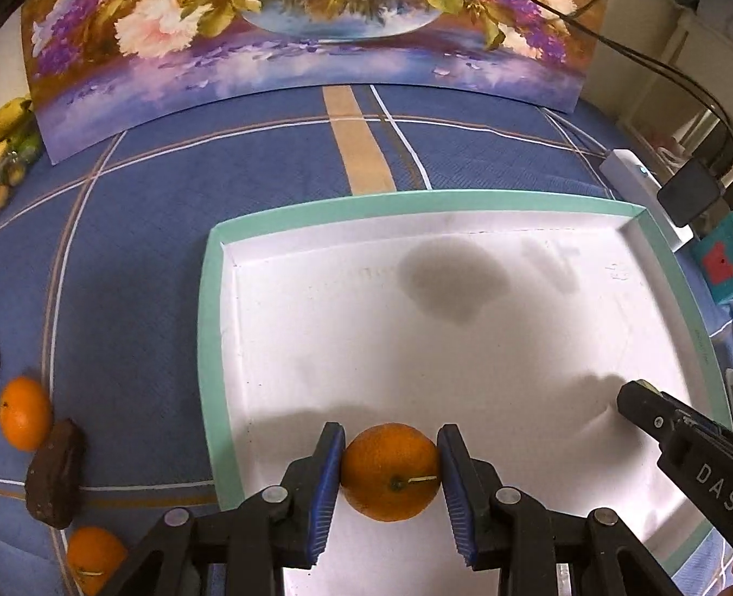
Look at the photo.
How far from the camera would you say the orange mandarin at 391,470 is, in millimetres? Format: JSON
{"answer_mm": 92}
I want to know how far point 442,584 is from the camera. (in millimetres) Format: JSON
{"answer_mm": 97}
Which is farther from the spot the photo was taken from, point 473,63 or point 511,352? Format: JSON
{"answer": "point 473,63"}
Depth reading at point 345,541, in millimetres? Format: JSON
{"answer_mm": 104}
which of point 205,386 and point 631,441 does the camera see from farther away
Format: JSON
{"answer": "point 631,441"}
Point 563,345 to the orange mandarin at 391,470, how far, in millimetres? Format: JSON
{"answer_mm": 119}
